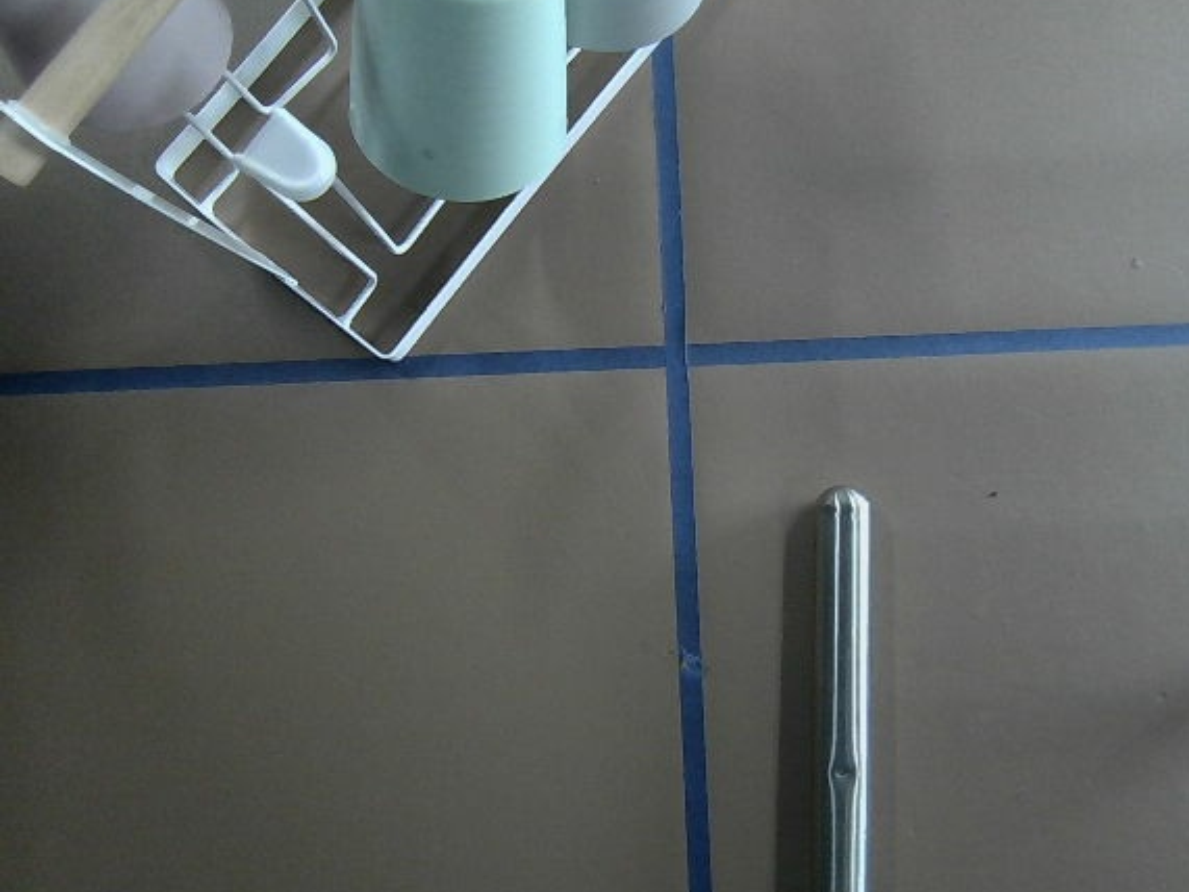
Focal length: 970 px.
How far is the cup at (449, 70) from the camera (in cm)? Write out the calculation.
Actual size ≈ 6.7 cm
Opposite edges: (352, 70), (565, 70)
Apparent size = 565 − 352 = 213 px
Depth = focal length × actual size ÷ apparent size = 970 × 6.7 ÷ 213 = 30.5 cm
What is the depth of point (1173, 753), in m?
0.42
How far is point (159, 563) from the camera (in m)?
0.41
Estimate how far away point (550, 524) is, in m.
0.42
